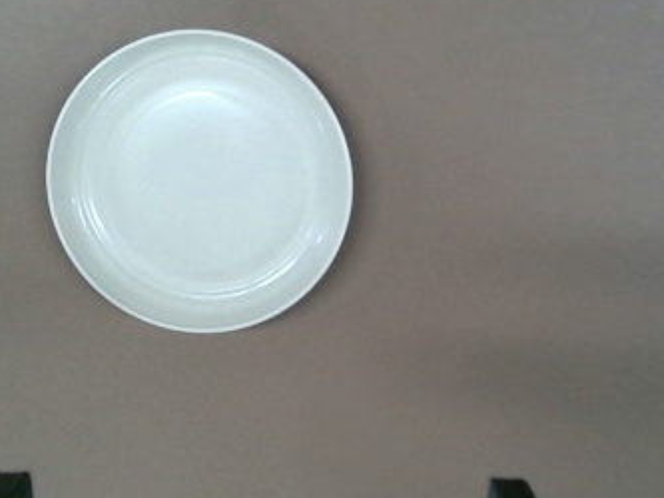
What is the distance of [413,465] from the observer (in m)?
0.57

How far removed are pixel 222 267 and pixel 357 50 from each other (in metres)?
0.17

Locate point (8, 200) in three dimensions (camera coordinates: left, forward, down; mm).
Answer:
(223, 525, -34)

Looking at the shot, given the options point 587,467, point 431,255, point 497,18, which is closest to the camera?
point 497,18

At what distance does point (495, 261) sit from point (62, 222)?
29.1 centimetres

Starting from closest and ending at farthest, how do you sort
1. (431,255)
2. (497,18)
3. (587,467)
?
1. (497,18)
2. (431,255)
3. (587,467)

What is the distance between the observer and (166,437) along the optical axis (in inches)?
22.26

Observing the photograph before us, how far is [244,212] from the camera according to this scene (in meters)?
0.52

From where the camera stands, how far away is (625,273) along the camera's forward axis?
0.53 metres

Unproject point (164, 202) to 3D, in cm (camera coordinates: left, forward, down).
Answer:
(11.3, 51.9, -3.2)

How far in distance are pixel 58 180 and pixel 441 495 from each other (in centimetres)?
35.0

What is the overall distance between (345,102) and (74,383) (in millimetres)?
279

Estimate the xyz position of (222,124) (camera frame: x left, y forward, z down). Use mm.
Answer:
(73, 506, -83)

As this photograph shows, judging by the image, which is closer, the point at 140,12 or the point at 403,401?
the point at 140,12

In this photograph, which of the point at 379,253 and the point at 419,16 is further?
the point at 379,253

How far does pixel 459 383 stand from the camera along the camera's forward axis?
0.55 metres

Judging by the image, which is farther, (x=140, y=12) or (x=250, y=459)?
(x=250, y=459)

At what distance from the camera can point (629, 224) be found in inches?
20.59

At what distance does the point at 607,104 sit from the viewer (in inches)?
19.86

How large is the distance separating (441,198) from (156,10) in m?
0.23

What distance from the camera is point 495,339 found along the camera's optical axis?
0.54m

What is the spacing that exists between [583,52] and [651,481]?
0.31 metres

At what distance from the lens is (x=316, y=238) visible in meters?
0.51
